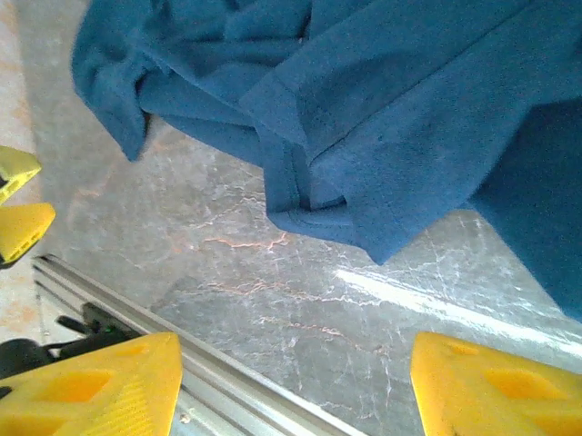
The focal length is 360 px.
How much higher or lower than the tool line is the navy cloth at (376, 111), as seen by the wrist camera in cm? Roughly is fine. Say it as you would aloud.
=> five centimetres up
How far is the navy cloth at (376, 111) beyond where the jaws currently end, along the gripper axis in cm? Roughly is fine. Say it as you would aloud.
=> eight centimetres
In order to align with the navy cloth at (376, 111), should the arm translate left or right?
=> right
